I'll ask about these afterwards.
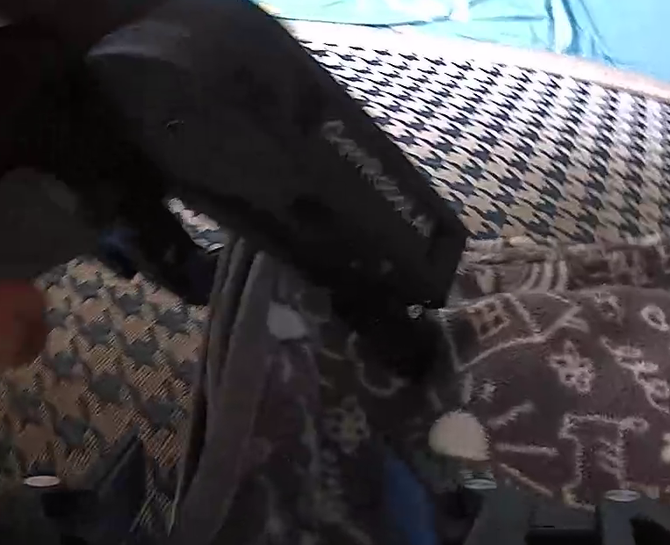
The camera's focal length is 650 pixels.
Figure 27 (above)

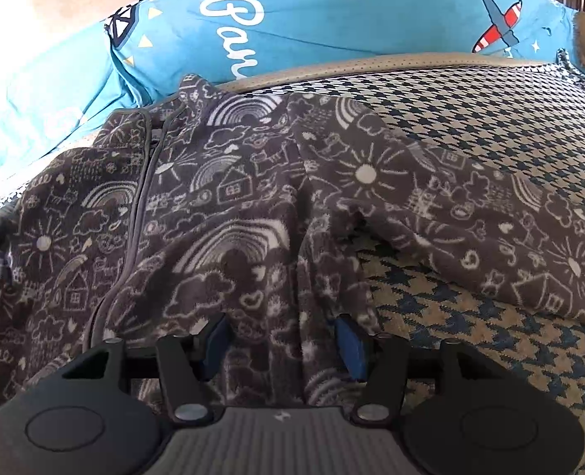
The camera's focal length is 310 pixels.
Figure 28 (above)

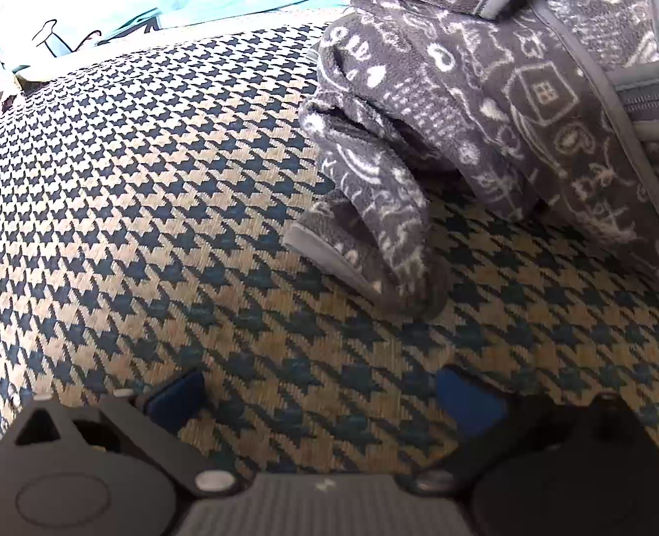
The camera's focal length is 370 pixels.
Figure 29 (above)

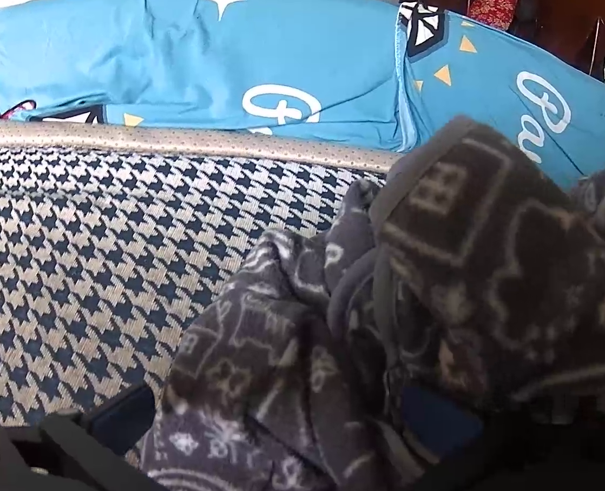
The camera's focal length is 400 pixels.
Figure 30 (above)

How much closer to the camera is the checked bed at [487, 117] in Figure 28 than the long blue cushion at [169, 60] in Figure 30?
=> 0.087 meters
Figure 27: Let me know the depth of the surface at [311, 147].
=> 0.112 meters
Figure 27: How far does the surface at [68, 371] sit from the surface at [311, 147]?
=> 0.166 meters
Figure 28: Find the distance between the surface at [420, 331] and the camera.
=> 0.156 meters
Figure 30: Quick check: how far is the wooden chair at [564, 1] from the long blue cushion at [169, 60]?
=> 1.131 meters
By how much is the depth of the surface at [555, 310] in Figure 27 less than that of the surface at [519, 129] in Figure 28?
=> 0.061 meters
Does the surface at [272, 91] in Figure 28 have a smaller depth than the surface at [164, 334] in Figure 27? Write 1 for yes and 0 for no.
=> 0
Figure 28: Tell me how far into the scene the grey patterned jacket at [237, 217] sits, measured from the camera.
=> 0.206 meters
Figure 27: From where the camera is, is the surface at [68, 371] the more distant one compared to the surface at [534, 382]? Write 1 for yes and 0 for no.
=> 1
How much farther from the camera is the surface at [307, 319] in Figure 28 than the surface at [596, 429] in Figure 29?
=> 0.082 meters
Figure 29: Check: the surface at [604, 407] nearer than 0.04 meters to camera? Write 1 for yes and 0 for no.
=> 0
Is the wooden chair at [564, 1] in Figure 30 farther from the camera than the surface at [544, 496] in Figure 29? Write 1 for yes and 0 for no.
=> 1
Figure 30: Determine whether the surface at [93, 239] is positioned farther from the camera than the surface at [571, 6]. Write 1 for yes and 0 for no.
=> 0
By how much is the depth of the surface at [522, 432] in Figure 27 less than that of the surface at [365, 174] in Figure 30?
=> 0.206 meters
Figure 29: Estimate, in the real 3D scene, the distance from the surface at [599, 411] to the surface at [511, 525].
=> 0.048 meters
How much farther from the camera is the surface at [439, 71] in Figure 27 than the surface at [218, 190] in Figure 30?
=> 0.182 meters
